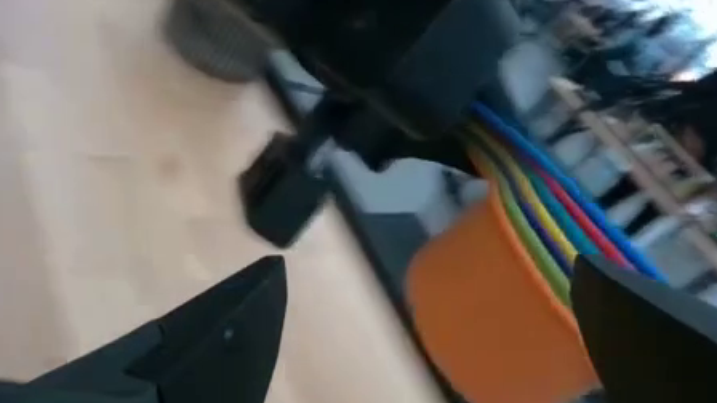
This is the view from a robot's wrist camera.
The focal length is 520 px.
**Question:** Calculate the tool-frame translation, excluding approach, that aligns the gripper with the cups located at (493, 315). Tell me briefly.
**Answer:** It's 3.3 cm right and 5.7 cm down.

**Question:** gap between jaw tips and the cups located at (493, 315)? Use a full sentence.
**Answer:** The distance from the fingertips to the cups located at (493, 315) is 9.4 cm.

